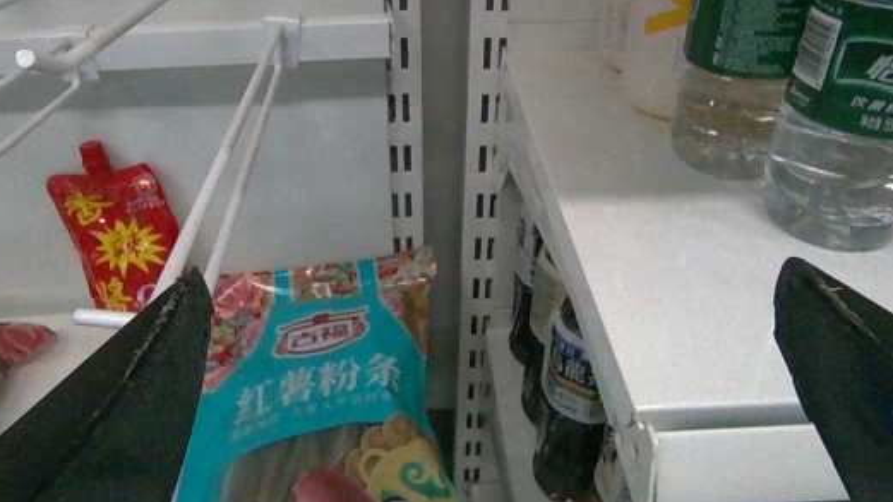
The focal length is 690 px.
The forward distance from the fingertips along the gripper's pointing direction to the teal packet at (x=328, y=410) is 241 mm.
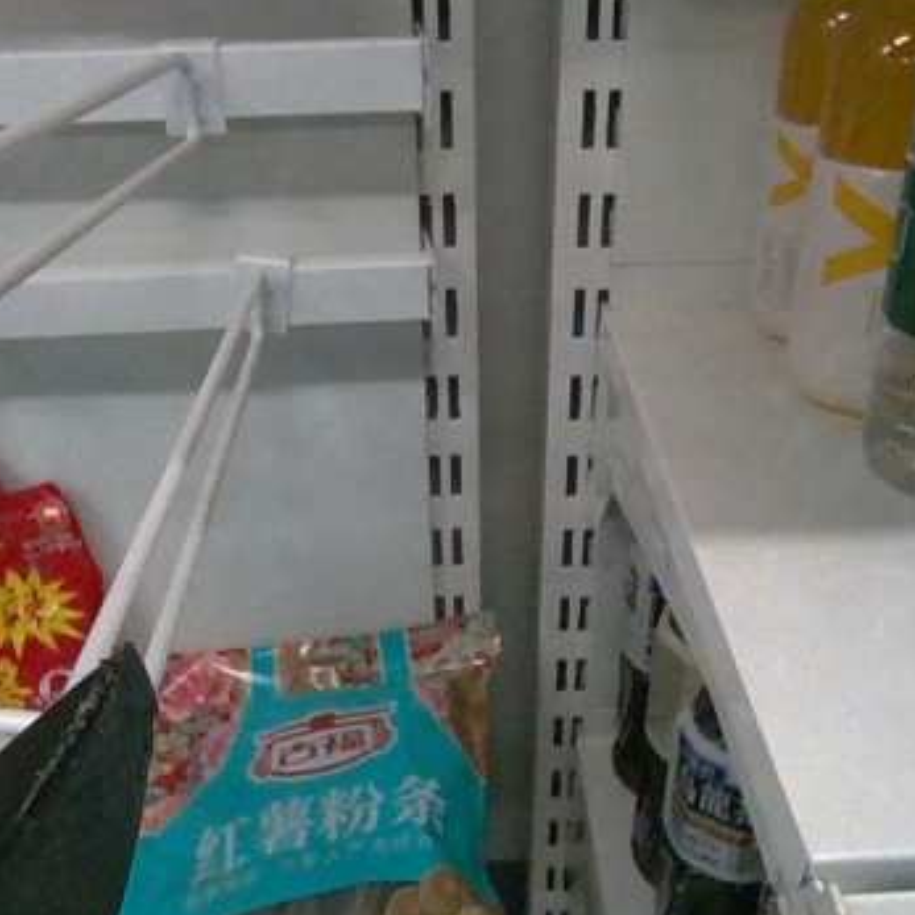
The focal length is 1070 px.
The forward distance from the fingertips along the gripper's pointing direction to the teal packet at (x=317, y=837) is 257 mm.
